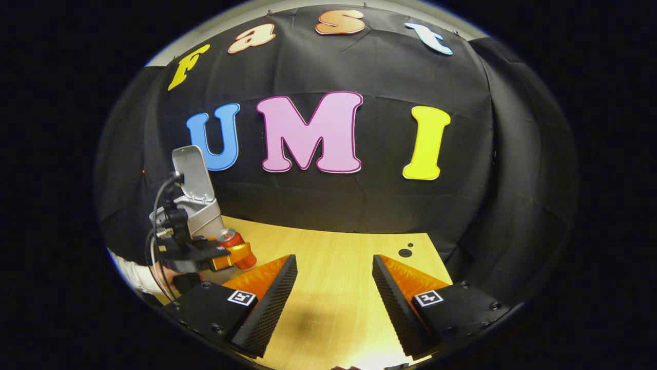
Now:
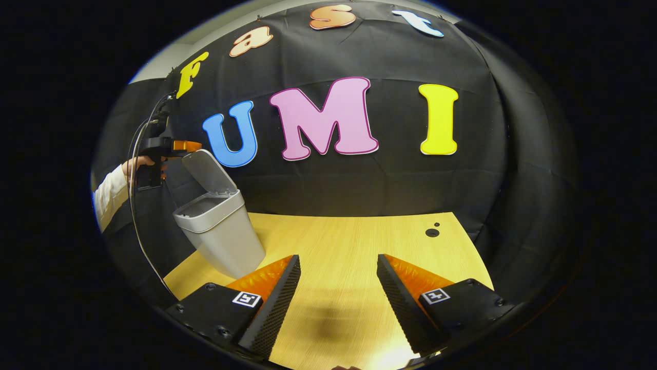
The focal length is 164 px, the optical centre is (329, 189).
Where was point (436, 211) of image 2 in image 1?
[410, 232]
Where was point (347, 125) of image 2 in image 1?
[331, 142]
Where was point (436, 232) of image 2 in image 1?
[409, 252]
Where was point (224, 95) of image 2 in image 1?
[212, 94]
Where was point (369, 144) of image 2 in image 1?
[351, 163]
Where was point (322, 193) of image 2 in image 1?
[298, 206]
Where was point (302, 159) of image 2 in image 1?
[281, 172]
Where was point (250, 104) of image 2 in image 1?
[237, 107]
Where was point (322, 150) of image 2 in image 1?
[303, 165]
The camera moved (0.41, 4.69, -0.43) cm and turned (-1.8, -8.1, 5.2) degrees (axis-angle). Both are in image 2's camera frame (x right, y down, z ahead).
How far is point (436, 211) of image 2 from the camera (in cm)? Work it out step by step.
Same point in image 1: (410, 232)
Lens distortion: too large to triangulate
Estimated depth ≈ 59.3 cm
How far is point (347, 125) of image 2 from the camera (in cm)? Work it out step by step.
Same point in image 1: (331, 142)
Lens distortion: too large to triangulate
Estimated depth ≈ 48.9 cm
